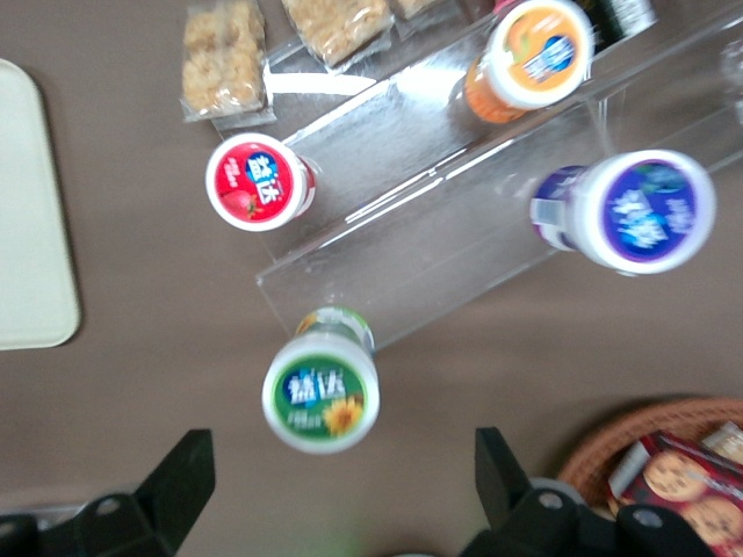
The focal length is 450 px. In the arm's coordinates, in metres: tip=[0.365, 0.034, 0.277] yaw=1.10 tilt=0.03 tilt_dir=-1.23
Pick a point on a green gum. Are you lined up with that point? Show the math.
Green gum: pixel (320, 390)
Where the gripper would land: (358, 377)
Error right in the picture: about -0.017 m
Error up in the picture: about -0.005 m
Picture right, in the arm's axes = (cos(yaw), sin(yaw)) = (cos(1.10), sin(1.10)) = (0.454, 0.891)
Picture up, in the arm's axes = (-sin(yaw), cos(yaw)) = (-0.891, 0.454)
Move = error right * picture right + error up * picture up = -0.017 * (0.454, 0.891) + (-0.005) * (-0.891, 0.454) = (-0.003, -0.017) m
New position = tip + move = (0.365, 0.034) + (-0.003, -0.017) = (0.362, 0.017) m
Length of the move = sqrt((-0.003)^2 + (-0.017)^2) = 0.017 m
Lined up (within 0.02 m)? 0.017 < 0.02, so yes
